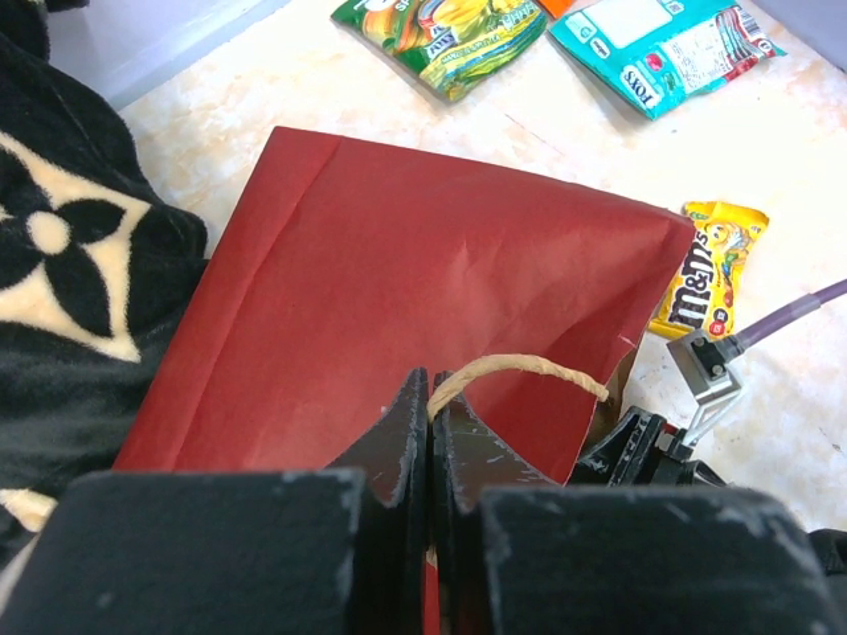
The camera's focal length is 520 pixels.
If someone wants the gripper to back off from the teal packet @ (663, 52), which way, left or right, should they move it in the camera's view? left
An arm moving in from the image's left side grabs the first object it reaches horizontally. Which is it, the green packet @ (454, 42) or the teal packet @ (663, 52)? the green packet
